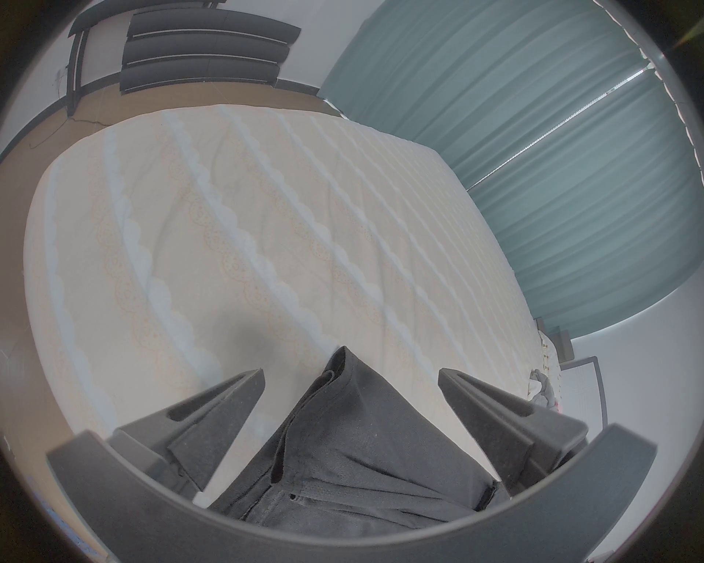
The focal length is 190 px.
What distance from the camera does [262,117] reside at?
0.212m

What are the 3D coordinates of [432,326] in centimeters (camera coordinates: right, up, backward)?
(11.3, -6.3, -25.0)

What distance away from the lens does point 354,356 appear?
15.9 cm

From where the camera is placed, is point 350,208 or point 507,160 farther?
point 507,160

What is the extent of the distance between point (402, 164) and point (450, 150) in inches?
42.41

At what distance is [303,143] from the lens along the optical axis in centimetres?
24.6

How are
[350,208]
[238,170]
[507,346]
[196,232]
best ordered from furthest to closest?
[507,346]
[350,208]
[238,170]
[196,232]

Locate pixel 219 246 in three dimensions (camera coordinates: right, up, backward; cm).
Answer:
(-10.6, 2.8, -13.2)

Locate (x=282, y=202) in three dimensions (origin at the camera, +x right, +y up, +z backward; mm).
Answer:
(-73, 84, -187)

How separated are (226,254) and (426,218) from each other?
1.247 feet

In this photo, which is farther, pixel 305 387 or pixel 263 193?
pixel 263 193

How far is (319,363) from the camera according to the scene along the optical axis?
144mm

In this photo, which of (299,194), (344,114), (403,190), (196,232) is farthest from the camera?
(344,114)

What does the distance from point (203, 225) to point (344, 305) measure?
14.4 centimetres

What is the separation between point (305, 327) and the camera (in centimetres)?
15.0

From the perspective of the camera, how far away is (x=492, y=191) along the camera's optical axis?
3.506ft

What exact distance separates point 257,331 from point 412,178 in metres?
0.506

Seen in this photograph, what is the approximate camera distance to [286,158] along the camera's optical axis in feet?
0.699

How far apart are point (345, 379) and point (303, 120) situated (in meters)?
0.391

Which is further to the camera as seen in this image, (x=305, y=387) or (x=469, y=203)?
(x=469, y=203)

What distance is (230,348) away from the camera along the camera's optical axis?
11.2cm

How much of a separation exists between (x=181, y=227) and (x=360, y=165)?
0.302 m

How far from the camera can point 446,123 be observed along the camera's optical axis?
103.3 cm
